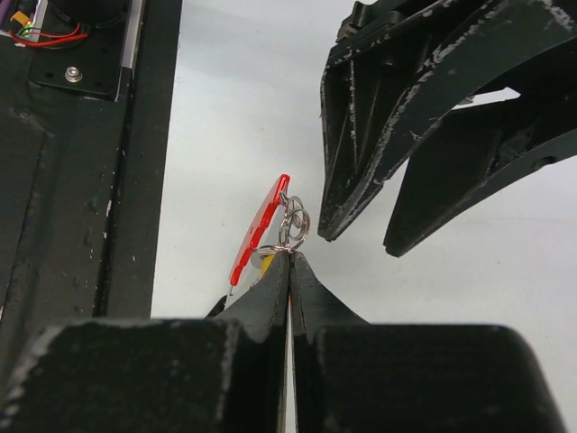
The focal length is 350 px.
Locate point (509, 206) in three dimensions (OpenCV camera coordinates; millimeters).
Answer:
(301, -17, 484)

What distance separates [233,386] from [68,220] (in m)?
0.31

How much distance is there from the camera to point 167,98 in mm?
364

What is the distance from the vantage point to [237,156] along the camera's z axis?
368 mm

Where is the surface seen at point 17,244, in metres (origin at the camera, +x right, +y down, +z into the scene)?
(-0.216, 0.021, 0.274)

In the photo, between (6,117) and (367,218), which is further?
(367,218)

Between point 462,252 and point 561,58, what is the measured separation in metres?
0.35

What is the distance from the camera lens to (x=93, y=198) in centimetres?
30.4

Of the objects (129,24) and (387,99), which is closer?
(387,99)

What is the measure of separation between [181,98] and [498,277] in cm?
42.8

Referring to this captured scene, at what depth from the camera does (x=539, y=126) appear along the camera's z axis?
13.0 centimetres

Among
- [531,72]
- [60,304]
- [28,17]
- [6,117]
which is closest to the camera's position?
[531,72]

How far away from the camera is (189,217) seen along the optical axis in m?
0.33

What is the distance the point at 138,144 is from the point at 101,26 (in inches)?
5.02

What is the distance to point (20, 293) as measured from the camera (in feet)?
0.87

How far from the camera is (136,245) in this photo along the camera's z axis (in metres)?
0.31

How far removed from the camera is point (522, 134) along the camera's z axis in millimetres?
134
